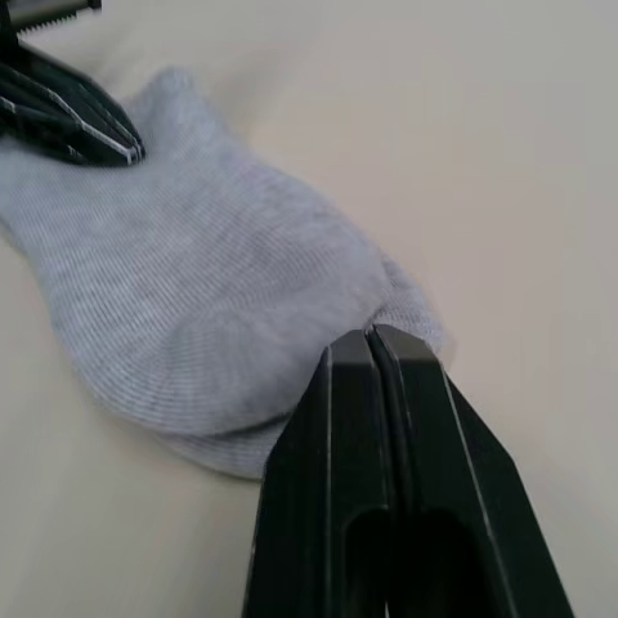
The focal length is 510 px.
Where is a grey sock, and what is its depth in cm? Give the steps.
Location: (200, 276)
Endpoints: (67, 350), (299, 182)
Span in the image = sqrt((299 - 67)**2 + (350 - 182)**2) = 286 px
True span ~ 7.4 cm
Depth = focal length * true span / span in the image = 510 * 7.4 / 286 = 13.2 cm
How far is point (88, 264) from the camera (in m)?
0.135
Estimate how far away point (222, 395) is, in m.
0.099
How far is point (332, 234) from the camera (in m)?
0.122
